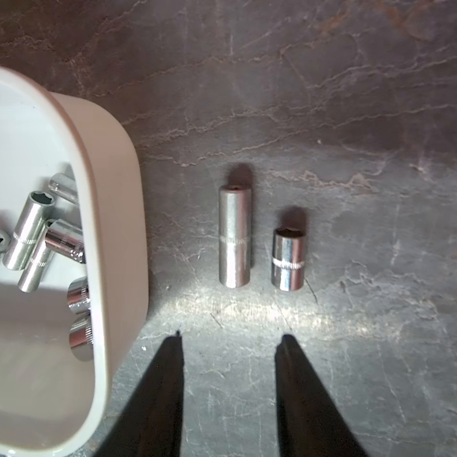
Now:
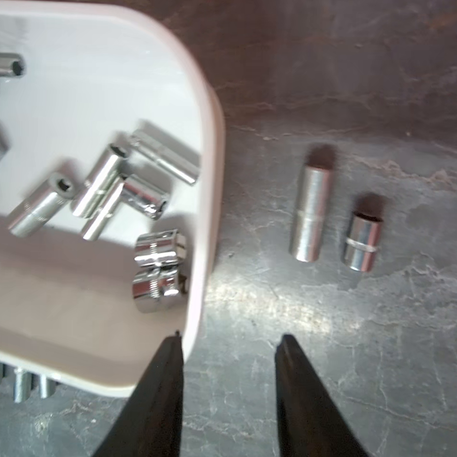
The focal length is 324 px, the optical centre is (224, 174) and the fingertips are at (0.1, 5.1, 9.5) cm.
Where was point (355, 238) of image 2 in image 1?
[279, 256]
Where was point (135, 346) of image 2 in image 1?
[78, 396]
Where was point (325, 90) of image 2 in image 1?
[232, 109]
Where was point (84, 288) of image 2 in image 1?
[29, 341]
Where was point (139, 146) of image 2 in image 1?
[58, 191]
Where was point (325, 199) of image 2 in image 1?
[245, 220]
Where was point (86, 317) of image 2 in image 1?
[28, 372]
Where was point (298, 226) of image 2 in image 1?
[223, 252]
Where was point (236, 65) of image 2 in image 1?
[144, 95]
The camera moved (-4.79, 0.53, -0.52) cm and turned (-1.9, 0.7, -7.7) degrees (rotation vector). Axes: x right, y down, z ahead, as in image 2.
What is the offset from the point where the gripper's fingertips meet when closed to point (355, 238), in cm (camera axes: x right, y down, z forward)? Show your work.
Match in image 1: (279, 256)
Lens distortion: small
With the camera's turn undone = (279, 256) rotated by (1.9, -0.7, 7.7) degrees = (264, 251)
Disparity in x = 264 - 355 = -91 px
Pixels from centre = 264 - 224 = 40 px
Depth = (focal length * move right - pixels from centre * move ahead) / disparity = (324 * (-4.79) - 40 * (-0.52)) / (-91) = (-1551.96 - (-20.8)) / (-91) = -1531.16 / (-91) = 16.8 cm
Right of the camera ~ 6.8 cm
Down from the camera ~ 3.1 cm
From the fingertips = (right, down, depth) - fingertips = (6.8, 3.1, 16.8) - (0.1, 5.1, 9.5) = (6.7, -2.0, 7.3) cm
Between the fingers? no
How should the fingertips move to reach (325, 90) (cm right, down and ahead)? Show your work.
Match in image 1: (232, 109)
Lens distortion: small
With the camera's turn undone = (232, 109) rotated by (1.9, -0.7, 7.7) degrees = (238, 99)
Disparity in x = 238 - 325 = -87 px
Pixels from centre = 238 - 224 = 14 px
Depth = (focal length * move right - pixels from centre * move ahead) / disparity = (324 * (-4.79) - 14 * (-0.52)) / (-87) = (-1551.96 - (-7.28)) / (-87) = -1544.68 / (-87) = 17.8 cm
Right of the camera ~ 5.6 cm
Down from the camera ~ -4.3 cm
From the fingertips = (right, down, depth) - fingertips = (5.6, -4.3, 17.8) - (0.1, 5.1, 9.5) = (5.5, -9.4, 8.3) cm
Between the fingers? no
